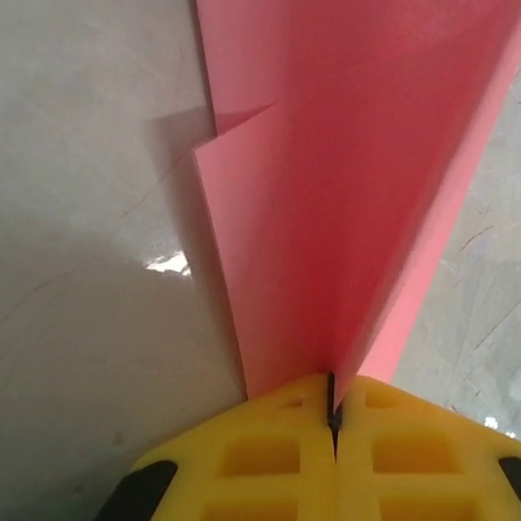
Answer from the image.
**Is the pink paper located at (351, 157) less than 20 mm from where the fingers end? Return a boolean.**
False

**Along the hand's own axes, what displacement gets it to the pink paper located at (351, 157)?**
Right by 3 mm, up by 43 mm and forward by 12 mm

